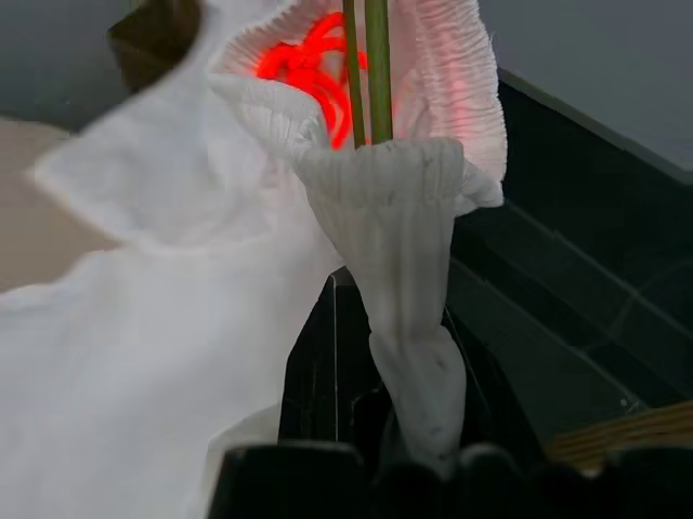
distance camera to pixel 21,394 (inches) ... 8.5
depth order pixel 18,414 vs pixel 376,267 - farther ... pixel 18,414
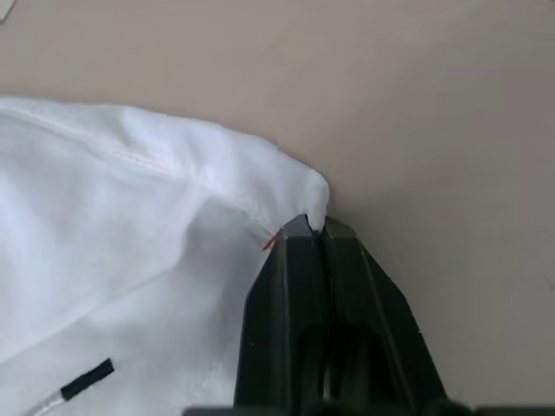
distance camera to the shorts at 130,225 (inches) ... 3.9
